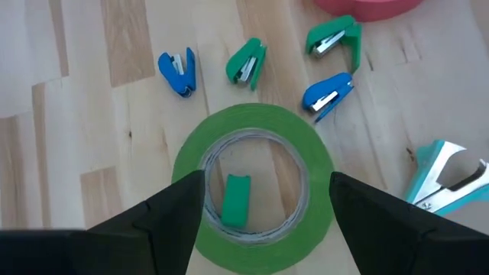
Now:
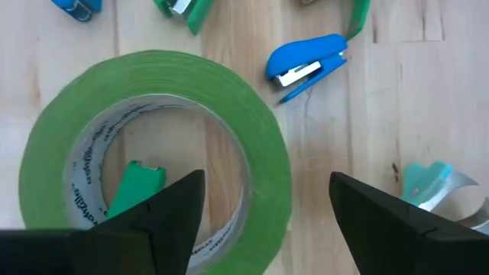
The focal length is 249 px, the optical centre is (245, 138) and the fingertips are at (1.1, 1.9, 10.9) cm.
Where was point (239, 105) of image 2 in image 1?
[292, 127]
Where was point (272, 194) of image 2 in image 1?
[324, 179]
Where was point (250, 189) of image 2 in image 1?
[308, 178]
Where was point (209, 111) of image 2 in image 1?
[274, 134]
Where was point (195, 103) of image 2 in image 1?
[265, 131]
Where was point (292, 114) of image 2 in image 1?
[325, 128]
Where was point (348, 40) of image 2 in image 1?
[352, 74]
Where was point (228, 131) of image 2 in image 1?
[288, 144]
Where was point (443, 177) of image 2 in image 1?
[439, 148]
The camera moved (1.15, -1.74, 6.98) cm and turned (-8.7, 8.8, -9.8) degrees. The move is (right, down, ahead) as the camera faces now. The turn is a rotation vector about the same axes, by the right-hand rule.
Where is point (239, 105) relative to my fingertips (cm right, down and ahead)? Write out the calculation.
Match in image 1: (292, 127)
Lens distortion: small
Without the rotation = (292, 127) rotated by (8.7, -8.8, 9.8) degrees = (258, 94)
Parallax in x = 258 − 239 = 19 px
Pixels from centre = 258 − 245 = 13 px
Depth = (focal length × move right − pixels from centre × move ahead) / parallax = (249 × 1.15 − 13 × 6.98) / 19 = (286.35 − 90.74) / 19 = 195.61 / 19 = 10.3 cm
Right of the camera = (x − centre x) × depth / focal length = (239 − 245) × 10.3 / 249 = -0.2 cm
Down from the camera = (y − centre y) × depth / focal length = (105 − 138) × 10.3 / 249 = -1.4 cm
Offset = (right, down, depth) − fingertips = (-0.2, -1.4, 10.3) − (1.1, 1.9, 10.9) = (-1.3, -3.3, -0.6) cm
Would the fingertips close on that exact spot? no
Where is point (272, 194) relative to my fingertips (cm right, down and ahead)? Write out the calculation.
Match in image 1: (324, 179)
Lens distortion: small
Without the rotation = (324, 179) rotated by (8.7, -8.8, 9.8) degrees = (278, 149)
Parallax in y = 149 − 194 = -45 px
Pixels from centre = 149 − 138 = 11 px
Depth = (focal length × move down − pixels from centre × move ahead) / parallax = (249 × (-1.74) − 11 × 6.98) / (-45) = (-433.26 − 76.78) / (-45) = -510.04 / (-45) = 11.3 cm
Right of the camera = (x − centre x) × depth / focal length = (272 − 245) × 11.3 / 249 = 1.2 cm
Down from the camera = (y − centre y) × depth / focal length = (194 − 138) × 11.3 / 249 = 2.5 cm
Offset = (right, down, depth) − fingertips = (1.2, 2.5, 11.3) − (1.1, 1.9, 10.9) = (0.1, 0.6, 0.4) cm
Would the fingertips close on that exact spot? yes
